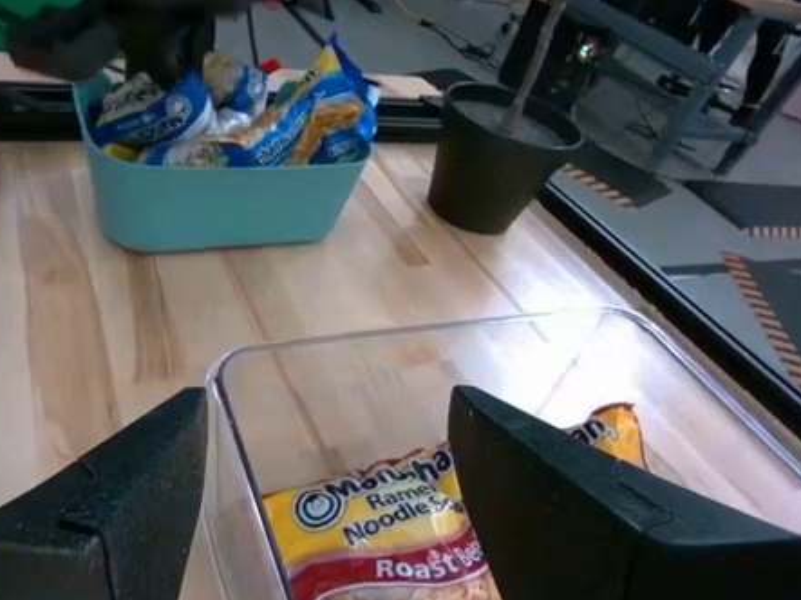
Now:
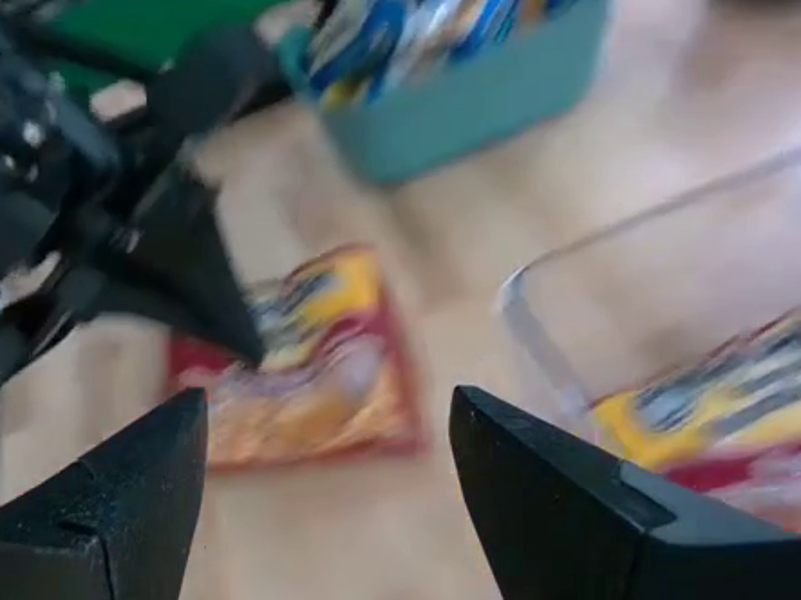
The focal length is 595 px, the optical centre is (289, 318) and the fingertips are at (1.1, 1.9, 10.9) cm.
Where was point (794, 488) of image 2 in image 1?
[397, 587]
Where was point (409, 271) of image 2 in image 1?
[130, 339]
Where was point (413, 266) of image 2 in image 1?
[135, 334]
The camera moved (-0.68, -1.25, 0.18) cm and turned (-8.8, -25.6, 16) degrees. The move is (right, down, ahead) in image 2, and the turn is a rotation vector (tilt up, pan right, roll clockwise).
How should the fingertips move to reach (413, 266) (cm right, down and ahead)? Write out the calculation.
In image 1: (135, 334)
Lens distortion: small
With the camera's turn undone = (135, 334) rotated by (8.8, 25.6, -16) degrees = (400, 246)
Parallax in y = 246 - 266 = -20 px
Pixels from centre = 246 - 318 = -72 px
Depth = (focal length × move down - pixels from centre × move ahead) / parallax = (595 × (-1.25) - (-72) × 0.18) / (-20) = (-743.75 - (-12.96)) / (-20) = -730.79 / (-20) = 36.5 cm
Right of the camera = (x - centre x) × depth / focal length = (413 - 289) × 36.5 / 595 = 7.6 cm
Down from the camera = (y - centre y) × depth / focal length = (266 - 318) × 36.5 / 595 = -3.2 cm
From the fingertips = (right, down, depth) - fingertips = (7.6, -3.2, 36.5) - (1.1, 1.9, 10.9) = (6.5, -5.1, 25.6) cm
Between the fingers? no
